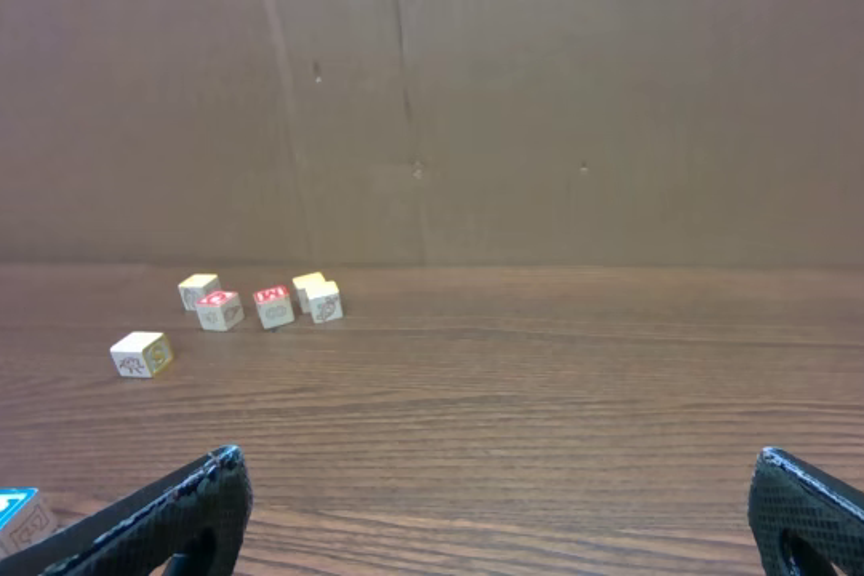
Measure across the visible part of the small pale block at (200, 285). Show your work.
Real size ≈ 4.0 cm
Edge pixels: (182, 300), (213, 275)
Apparent size = √((213 - 182)² + (300 - 275)²) = 40 px
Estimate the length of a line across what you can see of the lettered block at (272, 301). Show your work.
Real size ≈ 3.9 cm
Edge pixels: (269, 288), (279, 325)
Apparent size = √((279 - 269)² + (325 - 288)²) = 38 px
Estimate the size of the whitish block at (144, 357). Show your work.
Real size ≈ 4.3 cm
Edge pixels: (132, 332), (153, 375)
Apparent size = √((153 - 132)² + (375 - 332)²) = 48 px
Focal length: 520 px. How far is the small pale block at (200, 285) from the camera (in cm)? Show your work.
Depth = focal length · real size / apparent size = 520 · 4.0 / 40 = 52.0 cm
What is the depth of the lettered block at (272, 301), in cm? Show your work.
Depth = focal length · real size / apparent size = 520 · 3.9 / 38 = 53.4 cm
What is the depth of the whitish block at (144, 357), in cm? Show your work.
Depth = focal length · real size / apparent size = 520 · 4.3 / 48 = 46.6 cm
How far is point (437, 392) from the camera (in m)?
0.416
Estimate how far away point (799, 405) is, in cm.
37.8
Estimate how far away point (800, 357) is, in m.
0.433
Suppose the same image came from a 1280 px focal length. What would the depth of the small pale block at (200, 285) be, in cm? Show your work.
Depth = focal length · real size / apparent size = 1280 · 4.0 / 40 = 128.0 cm
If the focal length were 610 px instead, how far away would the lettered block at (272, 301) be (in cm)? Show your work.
Depth = focal length · real size / apparent size = 610 · 3.9 / 38 = 62.6 cm
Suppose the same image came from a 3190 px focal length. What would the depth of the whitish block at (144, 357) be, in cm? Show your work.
Depth = focal length · real size / apparent size = 3190 · 4.3 / 48 = 285.8 cm
